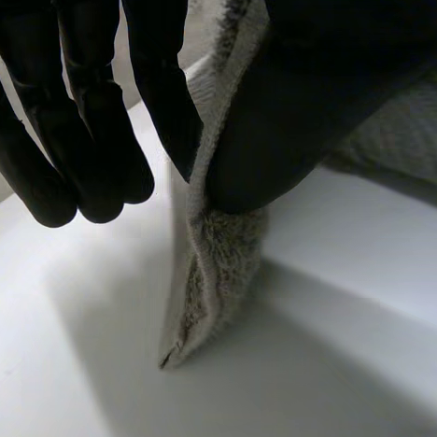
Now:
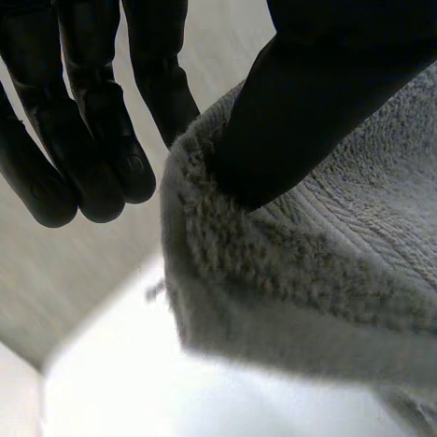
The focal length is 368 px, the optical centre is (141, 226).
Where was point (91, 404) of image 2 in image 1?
out of view
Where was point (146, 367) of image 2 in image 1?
out of view
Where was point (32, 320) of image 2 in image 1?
out of view
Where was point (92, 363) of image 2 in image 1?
out of view
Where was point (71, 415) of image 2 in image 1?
out of view
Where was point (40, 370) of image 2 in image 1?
out of view
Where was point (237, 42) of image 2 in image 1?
out of view
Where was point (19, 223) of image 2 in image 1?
out of view
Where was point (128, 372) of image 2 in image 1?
out of view
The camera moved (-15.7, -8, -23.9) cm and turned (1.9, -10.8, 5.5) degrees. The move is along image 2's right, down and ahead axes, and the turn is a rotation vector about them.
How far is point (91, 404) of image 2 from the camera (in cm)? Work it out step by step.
Match in image 1: out of view, so can't triangulate
Depth ≈ 60.8 cm
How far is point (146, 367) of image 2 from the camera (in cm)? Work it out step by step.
Match in image 1: out of view, so can't triangulate
Depth ≈ 59.9 cm
